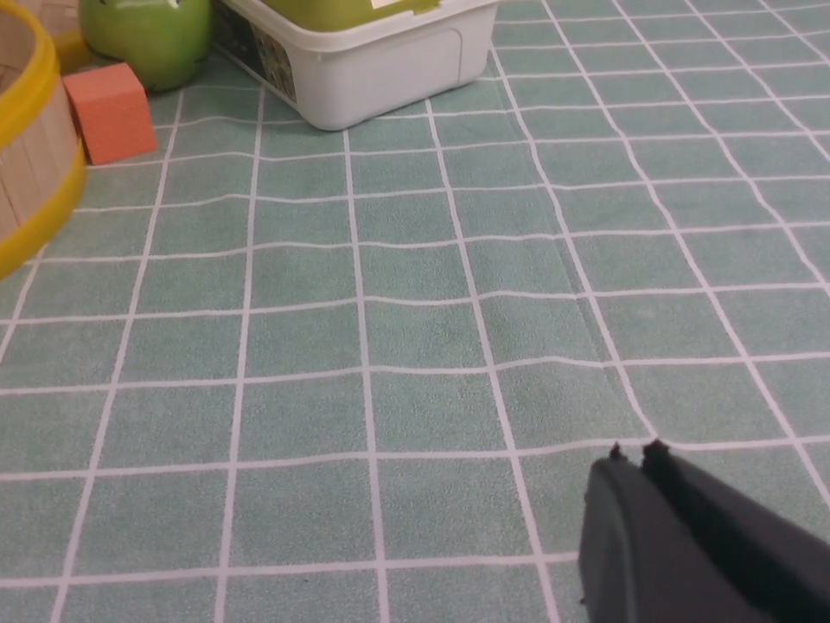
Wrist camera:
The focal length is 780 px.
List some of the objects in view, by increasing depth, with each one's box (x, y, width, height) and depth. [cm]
- orange block: [63, 63, 94, 101], 39.5 cm
- white plastic container: [215, 0, 284, 131], 40.0 cm

